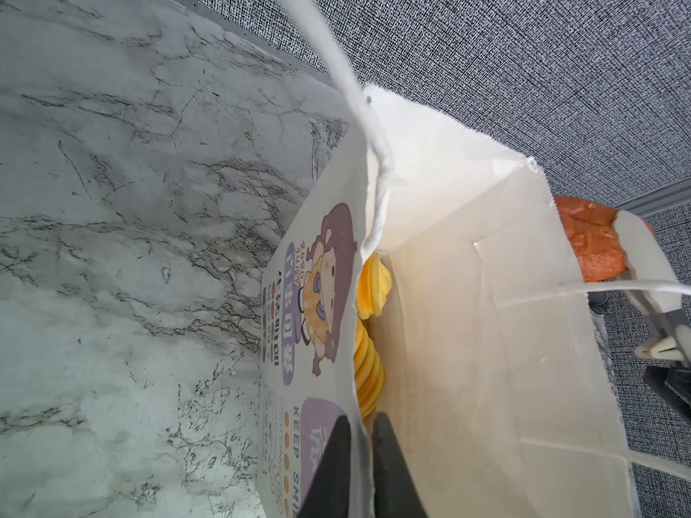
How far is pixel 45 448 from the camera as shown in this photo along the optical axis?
23.4 centimetres

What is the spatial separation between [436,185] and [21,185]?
0.359 m

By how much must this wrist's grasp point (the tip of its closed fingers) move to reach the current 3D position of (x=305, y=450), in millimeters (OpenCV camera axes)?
(-21, 28, 36)

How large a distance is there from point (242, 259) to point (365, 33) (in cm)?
38.8

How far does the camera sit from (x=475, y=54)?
18.16 inches

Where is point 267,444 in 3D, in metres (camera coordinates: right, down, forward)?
(-0.062, 0.140, 0.231)

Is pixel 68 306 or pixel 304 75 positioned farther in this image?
pixel 304 75

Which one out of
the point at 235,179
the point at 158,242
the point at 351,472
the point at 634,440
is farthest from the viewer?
the point at 634,440

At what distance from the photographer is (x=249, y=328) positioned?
0.322 metres

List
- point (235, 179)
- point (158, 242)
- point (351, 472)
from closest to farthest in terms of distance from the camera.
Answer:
point (351, 472) < point (158, 242) < point (235, 179)

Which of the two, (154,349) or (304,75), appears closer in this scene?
(154,349)

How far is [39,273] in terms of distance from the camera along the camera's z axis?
26.1 centimetres

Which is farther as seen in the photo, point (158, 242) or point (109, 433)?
point (158, 242)

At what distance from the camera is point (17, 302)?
250 millimetres

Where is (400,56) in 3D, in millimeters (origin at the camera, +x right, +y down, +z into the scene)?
(93, -315, 484)

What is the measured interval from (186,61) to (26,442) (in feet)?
1.290

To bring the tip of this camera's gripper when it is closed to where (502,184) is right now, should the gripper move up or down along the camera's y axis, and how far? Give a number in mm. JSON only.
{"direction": "up", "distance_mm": 91}

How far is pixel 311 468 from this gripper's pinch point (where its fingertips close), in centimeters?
4.7

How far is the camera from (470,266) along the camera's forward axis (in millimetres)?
182

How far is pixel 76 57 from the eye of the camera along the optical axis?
1.051ft

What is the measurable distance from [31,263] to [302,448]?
29.1cm

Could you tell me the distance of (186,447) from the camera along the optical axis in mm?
271

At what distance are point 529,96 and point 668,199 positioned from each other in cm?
47.9

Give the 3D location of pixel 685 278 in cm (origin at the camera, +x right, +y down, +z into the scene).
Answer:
(76.4, 4.1, 61.3)

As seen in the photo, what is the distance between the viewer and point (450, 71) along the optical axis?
19.37 inches

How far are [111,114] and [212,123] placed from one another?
0.098m

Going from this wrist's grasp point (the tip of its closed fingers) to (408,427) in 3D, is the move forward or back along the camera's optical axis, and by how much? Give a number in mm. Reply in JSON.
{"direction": "forward", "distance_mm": 105}
